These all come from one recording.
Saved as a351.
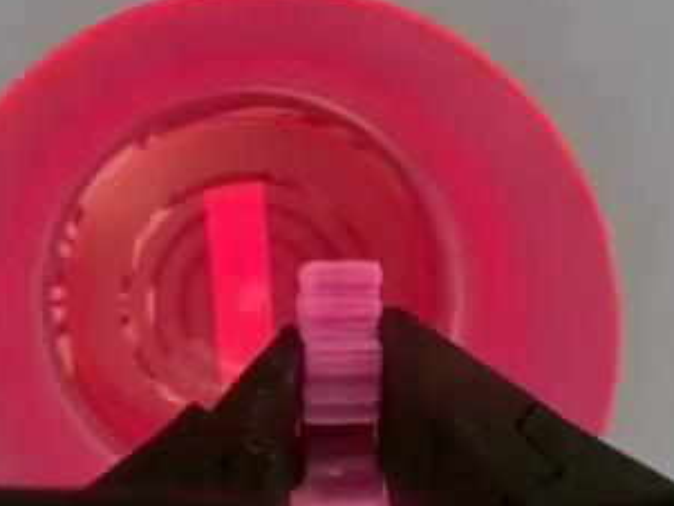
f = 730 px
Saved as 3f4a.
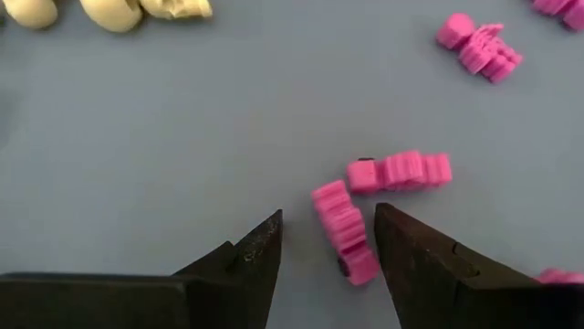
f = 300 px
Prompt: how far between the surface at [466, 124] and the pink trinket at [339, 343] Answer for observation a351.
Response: Around 5.7 cm.

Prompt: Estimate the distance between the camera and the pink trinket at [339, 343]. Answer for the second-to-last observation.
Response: Estimated at 9.6 cm.

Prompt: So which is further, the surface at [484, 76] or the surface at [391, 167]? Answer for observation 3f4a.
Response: That's the surface at [484, 76].

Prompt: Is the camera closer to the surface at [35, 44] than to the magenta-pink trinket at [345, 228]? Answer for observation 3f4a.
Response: nope

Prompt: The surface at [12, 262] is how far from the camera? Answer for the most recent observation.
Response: About 10.2 cm from the camera.

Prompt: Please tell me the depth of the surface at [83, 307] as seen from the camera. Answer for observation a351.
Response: Estimated at 14.8 cm.

